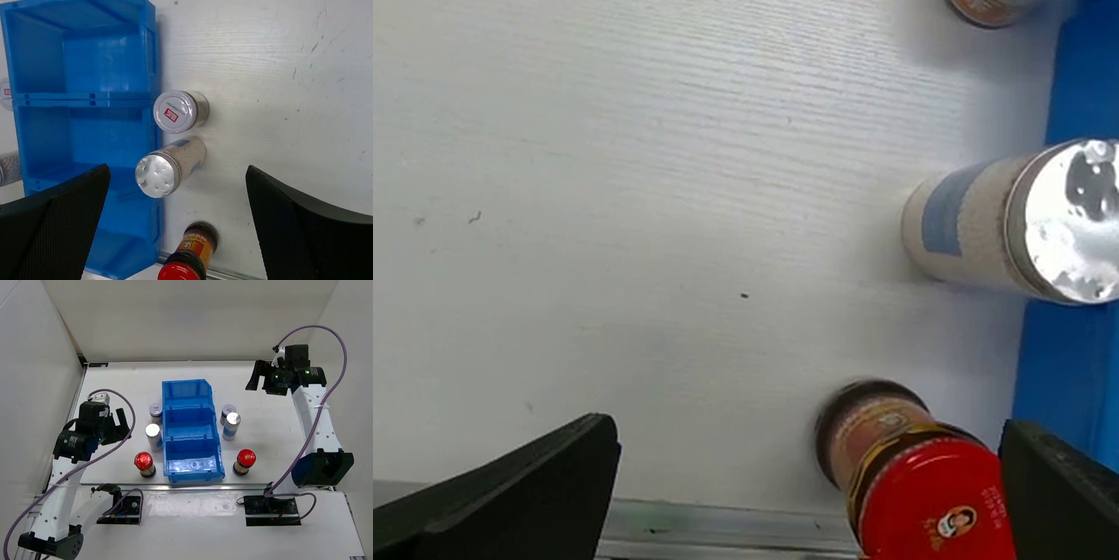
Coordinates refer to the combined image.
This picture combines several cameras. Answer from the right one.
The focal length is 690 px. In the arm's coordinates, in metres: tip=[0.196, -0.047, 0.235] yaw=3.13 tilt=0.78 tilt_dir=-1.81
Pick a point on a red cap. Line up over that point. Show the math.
Red cap: pixel (933, 518)
Spot straight below the gripper: (733, 333)
Gap right in the picture ~ 0.065 m
Gap up in the picture ~ -0.058 m
Picture right, in the arm's axes = (cos(yaw), sin(yaw)) = (cos(3.13), sin(3.13)) = (-1.000, 0.012)
Picture up, in the arm's axes = (-sin(yaw), cos(yaw)) = (-0.012, -1.000)
Move = gap right * picture right + gap up * picture up = 0.065 * (-1.000, 0.012) + (-0.058) * (-0.012, -1.000) = (-0.064, 0.059) m
New position = tip + move = (0.196, -0.047) + (-0.064, 0.059) = (0.132, 0.012) m
Distance to move = sqrt((-0.064)**2 + 0.059**2) = 0.087 m
Lined up before moving (within 0.02 m)? 0.087 >= 0.02, so no
